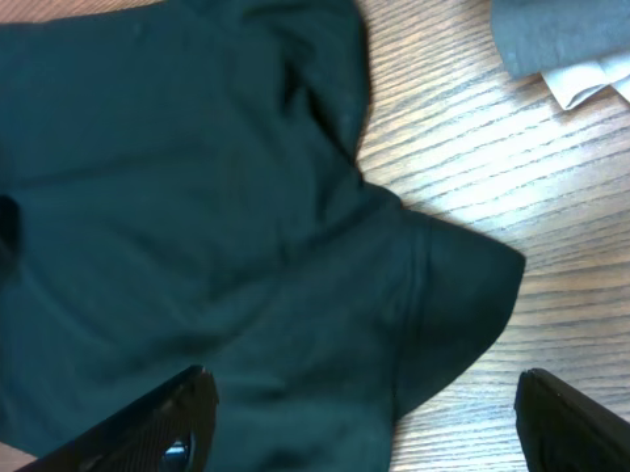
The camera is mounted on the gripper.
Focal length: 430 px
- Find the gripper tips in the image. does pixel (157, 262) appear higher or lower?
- Pixel (157, 262) is higher in the image.
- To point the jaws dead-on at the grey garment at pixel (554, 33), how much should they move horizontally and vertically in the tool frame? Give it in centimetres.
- You'd move 7.7cm right and 7.4cm up.
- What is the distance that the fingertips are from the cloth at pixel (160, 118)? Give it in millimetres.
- About 307mm straight-line.
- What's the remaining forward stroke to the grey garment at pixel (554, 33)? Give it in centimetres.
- Looks like 12.0cm.
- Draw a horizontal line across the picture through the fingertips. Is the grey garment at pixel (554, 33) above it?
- Yes.
